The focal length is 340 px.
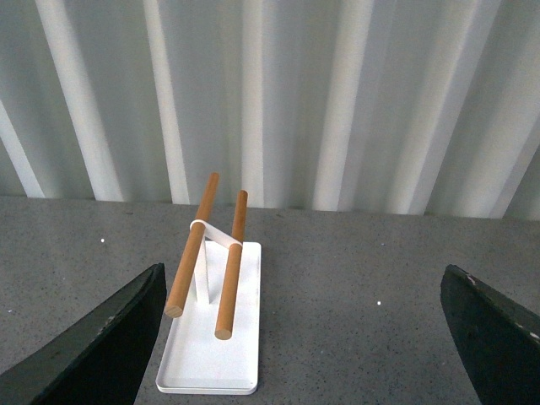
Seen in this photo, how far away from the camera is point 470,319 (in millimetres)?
86

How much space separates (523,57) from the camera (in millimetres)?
515

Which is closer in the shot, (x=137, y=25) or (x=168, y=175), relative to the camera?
(x=137, y=25)

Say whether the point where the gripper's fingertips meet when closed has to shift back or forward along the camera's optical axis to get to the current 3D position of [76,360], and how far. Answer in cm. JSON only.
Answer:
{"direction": "back", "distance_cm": 4.0}

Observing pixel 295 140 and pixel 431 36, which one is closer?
pixel 431 36

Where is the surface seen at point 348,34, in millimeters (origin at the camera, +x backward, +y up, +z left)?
(-496, 257, -117)

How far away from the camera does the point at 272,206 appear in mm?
672

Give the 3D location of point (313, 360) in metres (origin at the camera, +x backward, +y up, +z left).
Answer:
(-0.389, -0.178, -0.051)

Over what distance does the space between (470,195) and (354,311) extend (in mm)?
384

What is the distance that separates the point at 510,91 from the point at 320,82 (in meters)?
0.31

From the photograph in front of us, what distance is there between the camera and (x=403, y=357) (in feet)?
1.30

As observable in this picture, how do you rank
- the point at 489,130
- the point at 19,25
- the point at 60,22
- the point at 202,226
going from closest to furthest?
the point at 202,226 → the point at 60,22 → the point at 19,25 → the point at 489,130

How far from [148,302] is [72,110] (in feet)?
1.95

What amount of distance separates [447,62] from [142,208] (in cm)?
58.4

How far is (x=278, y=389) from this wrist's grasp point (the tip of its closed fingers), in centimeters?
30.8

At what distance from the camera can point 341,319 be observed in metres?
0.44

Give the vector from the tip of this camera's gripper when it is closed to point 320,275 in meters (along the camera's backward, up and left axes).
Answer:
(-0.412, -0.082, -0.069)

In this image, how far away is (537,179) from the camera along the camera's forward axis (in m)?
0.64

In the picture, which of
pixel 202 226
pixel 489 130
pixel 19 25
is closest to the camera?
pixel 202 226

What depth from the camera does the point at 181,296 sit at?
270 mm

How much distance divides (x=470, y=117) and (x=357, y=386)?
49.7 cm

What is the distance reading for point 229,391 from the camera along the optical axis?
35.1 cm

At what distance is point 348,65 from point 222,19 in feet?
0.68

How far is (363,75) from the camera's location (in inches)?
20.68

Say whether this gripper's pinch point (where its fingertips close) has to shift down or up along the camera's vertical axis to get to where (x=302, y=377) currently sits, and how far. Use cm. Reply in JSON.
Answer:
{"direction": "down", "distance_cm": 16.7}

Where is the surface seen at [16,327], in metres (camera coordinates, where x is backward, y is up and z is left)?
(-0.410, -0.148, 0.311)

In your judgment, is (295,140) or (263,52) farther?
(295,140)
